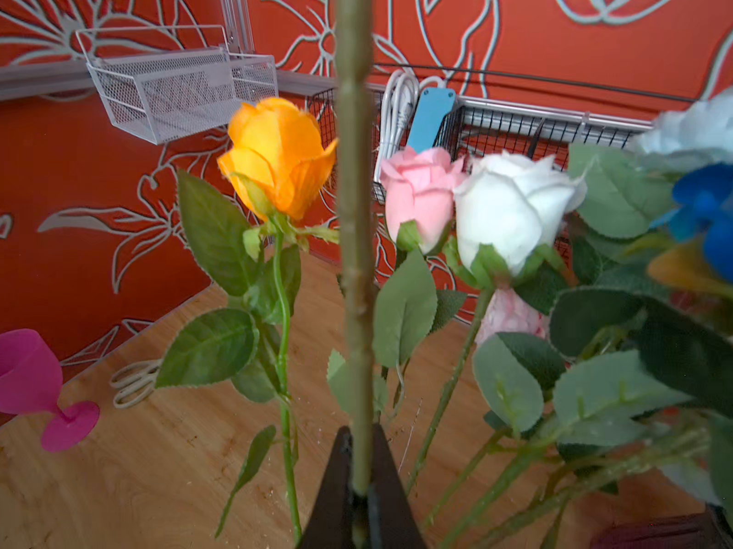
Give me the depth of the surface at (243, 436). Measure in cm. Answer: ~48.3 centimetres
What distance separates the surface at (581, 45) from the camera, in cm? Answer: ~36.6 centimetres
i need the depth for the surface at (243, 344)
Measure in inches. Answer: ~6.3 inches
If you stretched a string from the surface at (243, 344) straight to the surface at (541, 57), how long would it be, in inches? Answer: ~18.6 inches
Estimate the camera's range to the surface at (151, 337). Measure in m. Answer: ~0.614 metres
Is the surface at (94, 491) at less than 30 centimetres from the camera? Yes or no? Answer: no
